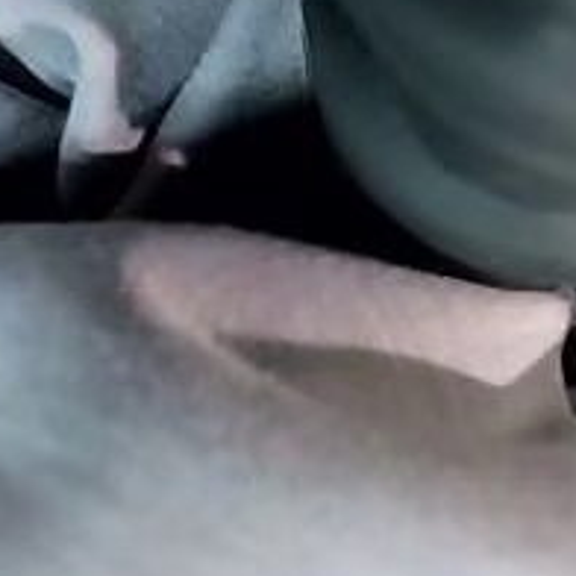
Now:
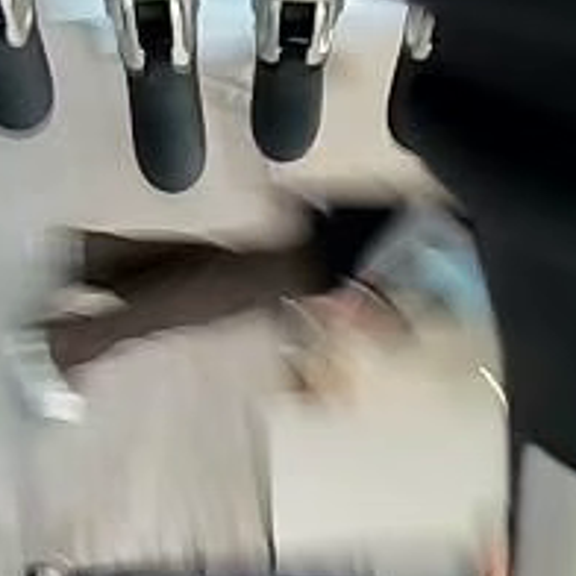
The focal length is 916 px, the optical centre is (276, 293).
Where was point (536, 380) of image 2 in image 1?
on the gripper
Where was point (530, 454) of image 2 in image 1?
on the gripper
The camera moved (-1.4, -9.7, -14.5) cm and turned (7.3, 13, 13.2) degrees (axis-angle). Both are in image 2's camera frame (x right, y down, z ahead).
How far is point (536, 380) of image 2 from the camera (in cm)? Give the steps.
In image 1: it moves with the camera, so can't triangulate
Depth by eye: about 9.9 cm
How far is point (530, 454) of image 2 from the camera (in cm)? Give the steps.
In image 1: it moves with the camera, so can't triangulate
Depth by eye: about 10.9 cm
